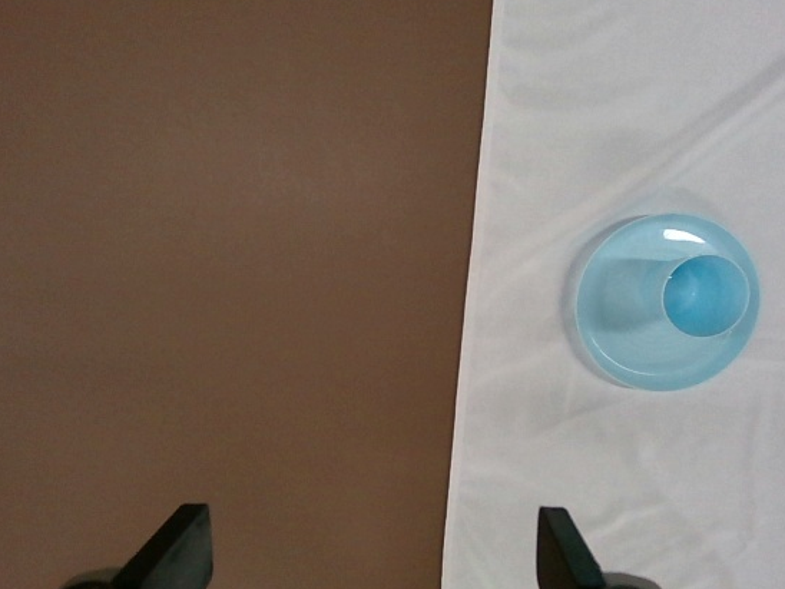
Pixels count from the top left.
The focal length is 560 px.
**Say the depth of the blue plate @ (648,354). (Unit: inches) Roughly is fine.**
About 23 inches.

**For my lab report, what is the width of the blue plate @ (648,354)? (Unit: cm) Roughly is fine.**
It measures about 18 centimetres.

